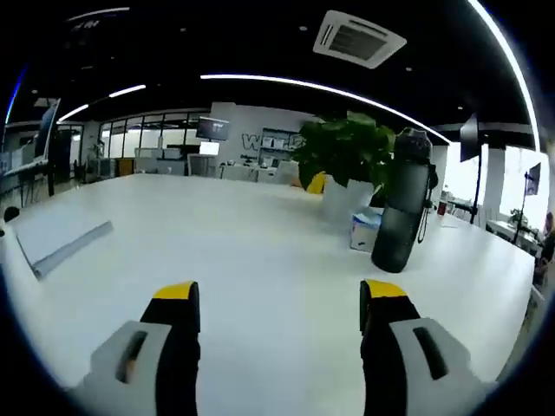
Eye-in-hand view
Q1. Need depth of the surface at (172, 256) from the camera. Give it in mm. No need to be exact. Answer in a sentence.
A1. In this image, the depth of the surface at (172, 256) is roughly 229 mm.

Q2. Between the surface at (209, 146) and the surface at (124, 162), what's the distance? Give it in mm. No need to be exact. Answer in a sentence.
A2. The straight-line distance between the surface at (209, 146) and the surface at (124, 162) is 3810 mm.

Q3. What's the camera's distance to the surface at (284, 217)? Give it in mm. No need to be exact. Answer in a sentence.
A3. From the lens, the surface at (284, 217) is about 498 mm away.

Q4. The surface at (321, 171) is how far from the camera? Give it in mm. No need to be exact. Answer in a sentence.
A4. The distance between the lens and the surface at (321, 171) is 466 mm.

Q5. Say whether the surface at (124, 162) is located less than 1700 mm from the camera that shot this. True or false?
A5. false

Q6. From where the camera is, is the surface at (348, 261) the more distant one compared to the surface at (209, 146)? True or false?
A6. false

Q7. Say the depth of the surface at (265, 266). Give it in mm. No need to be exact. Answer in a sentence.
A7. The surface at (265, 266) lies at roughly 250 mm from the camera.

